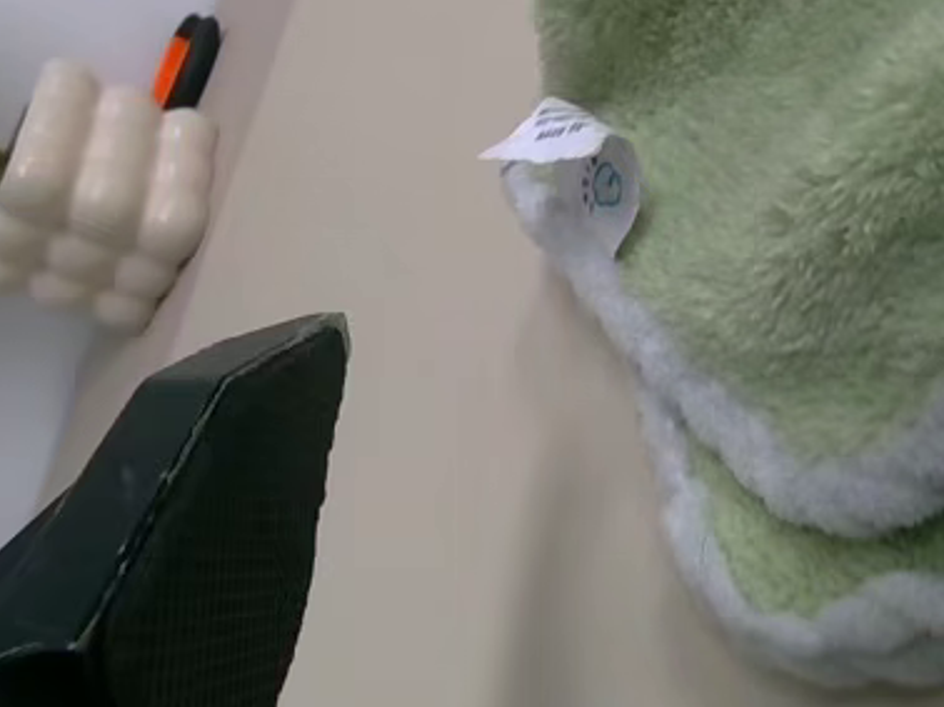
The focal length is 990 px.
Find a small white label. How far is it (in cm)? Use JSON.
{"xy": [575, 171], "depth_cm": 12.5}
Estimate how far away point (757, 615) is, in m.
0.100
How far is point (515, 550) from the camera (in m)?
0.154
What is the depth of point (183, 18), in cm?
57.8
